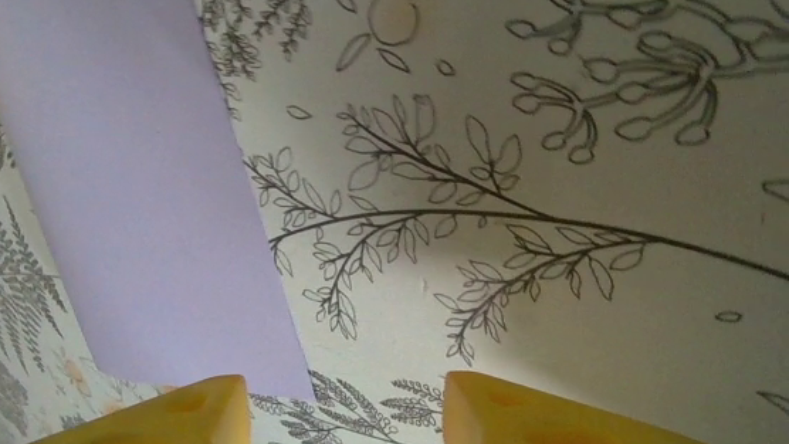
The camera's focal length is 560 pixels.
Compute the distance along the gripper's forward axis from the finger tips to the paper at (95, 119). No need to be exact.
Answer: 3 in
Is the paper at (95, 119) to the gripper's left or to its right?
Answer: Left
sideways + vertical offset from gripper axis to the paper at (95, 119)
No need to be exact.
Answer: Left: 3 in and up: 1 in
